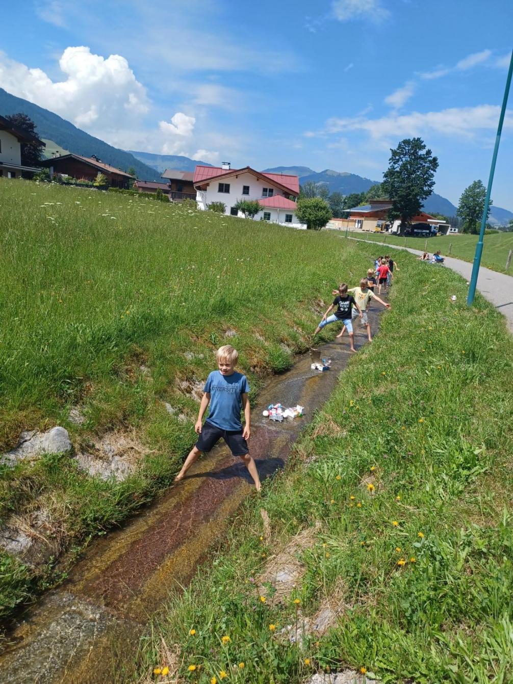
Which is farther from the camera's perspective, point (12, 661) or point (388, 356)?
point (388, 356)

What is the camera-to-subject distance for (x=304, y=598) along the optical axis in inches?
133

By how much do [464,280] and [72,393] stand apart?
17994 millimetres

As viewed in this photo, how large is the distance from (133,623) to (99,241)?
32.7ft

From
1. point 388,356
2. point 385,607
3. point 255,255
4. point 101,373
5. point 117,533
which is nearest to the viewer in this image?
point 385,607

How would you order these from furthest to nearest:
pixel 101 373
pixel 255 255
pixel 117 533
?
pixel 255 255 > pixel 101 373 > pixel 117 533

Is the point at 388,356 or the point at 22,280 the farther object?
the point at 388,356

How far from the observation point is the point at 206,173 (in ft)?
194

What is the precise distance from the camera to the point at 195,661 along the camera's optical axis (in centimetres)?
304

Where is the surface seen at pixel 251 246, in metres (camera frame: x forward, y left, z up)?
(18.08, 0.23, 4.04)

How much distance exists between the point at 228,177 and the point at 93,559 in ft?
190

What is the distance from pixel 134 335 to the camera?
23.0 ft

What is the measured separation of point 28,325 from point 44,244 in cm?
458

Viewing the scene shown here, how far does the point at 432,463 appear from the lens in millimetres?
4566

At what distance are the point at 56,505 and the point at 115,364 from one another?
2.33 m

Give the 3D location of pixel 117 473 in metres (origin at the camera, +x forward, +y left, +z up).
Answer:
(5.11, 1.67, -1.57)

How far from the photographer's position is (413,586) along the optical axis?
3.04 meters

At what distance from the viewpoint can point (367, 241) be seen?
5575 cm

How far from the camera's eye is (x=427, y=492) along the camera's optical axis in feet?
13.5

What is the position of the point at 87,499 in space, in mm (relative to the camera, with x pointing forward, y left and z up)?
(4562, 1802, -1677)

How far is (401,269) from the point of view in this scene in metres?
28.6

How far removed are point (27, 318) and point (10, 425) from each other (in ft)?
6.79

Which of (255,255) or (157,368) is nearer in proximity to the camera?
(157,368)
